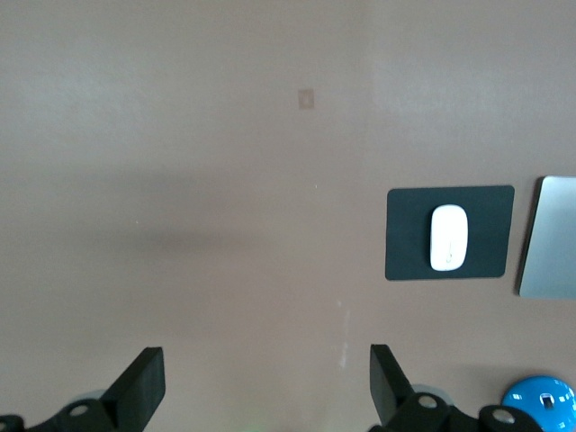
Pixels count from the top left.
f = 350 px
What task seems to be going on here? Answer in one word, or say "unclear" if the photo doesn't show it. Unclear
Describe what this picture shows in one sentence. A view from above of a plain, pale brownish-grey surface with a white computer mouse on a dark mouse pad, part of a flat silver object at the right edge, a shiny blue rounded object at the lower right, and two black gripper fingers at the bottom.
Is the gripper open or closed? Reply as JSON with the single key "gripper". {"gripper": "open"}
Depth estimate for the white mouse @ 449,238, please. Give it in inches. The depth is 22.3 inches.
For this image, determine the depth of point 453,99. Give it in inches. Looks like 20.8 inches.
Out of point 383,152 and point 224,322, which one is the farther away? Point 224,322 is further.
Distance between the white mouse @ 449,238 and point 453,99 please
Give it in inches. ~8.5 inches
